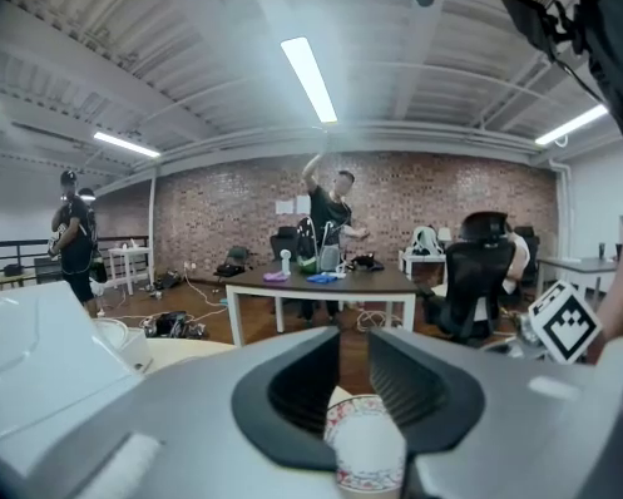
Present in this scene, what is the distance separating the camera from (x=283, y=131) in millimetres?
2510

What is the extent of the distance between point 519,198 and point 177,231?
21.661 ft

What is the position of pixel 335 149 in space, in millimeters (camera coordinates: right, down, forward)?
(335, -1570, 2737)

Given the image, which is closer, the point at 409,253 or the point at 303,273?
the point at 303,273

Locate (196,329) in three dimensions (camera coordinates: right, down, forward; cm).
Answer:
(-115.9, 78.5, 174.4)

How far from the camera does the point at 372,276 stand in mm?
1216

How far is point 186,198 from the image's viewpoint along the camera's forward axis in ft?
11.545

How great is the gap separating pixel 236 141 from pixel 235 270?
208.1 centimetres

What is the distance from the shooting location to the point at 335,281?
1148 millimetres

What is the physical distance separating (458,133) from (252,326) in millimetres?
3676

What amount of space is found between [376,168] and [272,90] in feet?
6.129

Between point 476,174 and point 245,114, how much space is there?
3949mm

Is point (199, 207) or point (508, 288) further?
point (199, 207)

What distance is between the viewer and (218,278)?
11.267ft

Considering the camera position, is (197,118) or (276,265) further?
(197,118)

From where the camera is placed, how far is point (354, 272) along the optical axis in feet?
4.405

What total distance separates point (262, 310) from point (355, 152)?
266.0 cm

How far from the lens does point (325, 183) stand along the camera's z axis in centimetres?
285.1

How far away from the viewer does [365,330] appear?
5.892ft

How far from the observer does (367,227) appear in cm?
277.2

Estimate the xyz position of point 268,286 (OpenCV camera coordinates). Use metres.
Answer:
(-0.245, 0.211, 1.090)
